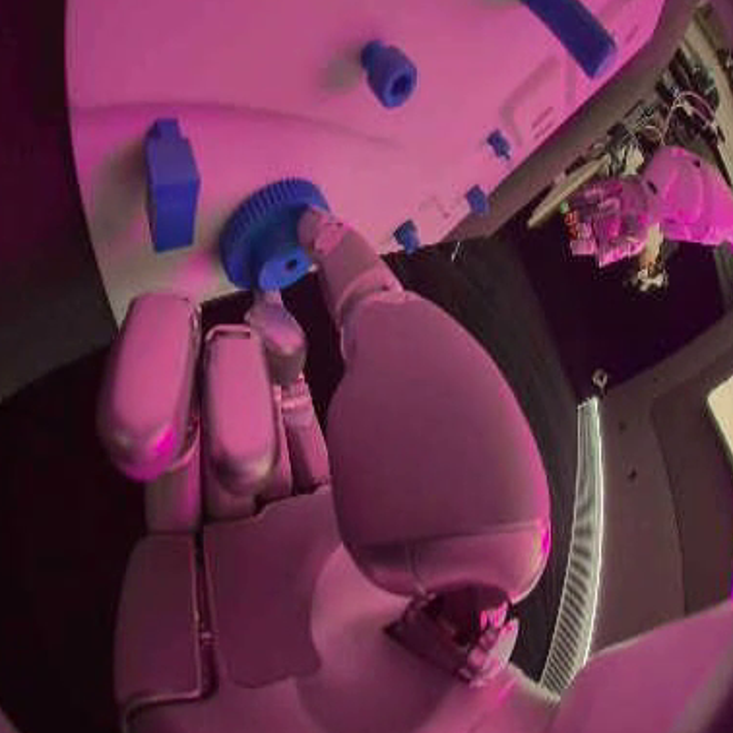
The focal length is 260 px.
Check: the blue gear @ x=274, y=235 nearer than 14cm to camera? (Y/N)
Y
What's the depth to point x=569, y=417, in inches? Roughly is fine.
approximately 79in
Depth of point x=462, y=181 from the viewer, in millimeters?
approximately 215mm
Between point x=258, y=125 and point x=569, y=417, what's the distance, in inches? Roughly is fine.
approximately 108in
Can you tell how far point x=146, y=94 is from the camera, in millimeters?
approximately 31mm
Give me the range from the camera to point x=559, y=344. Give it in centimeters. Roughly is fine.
approximately 227cm
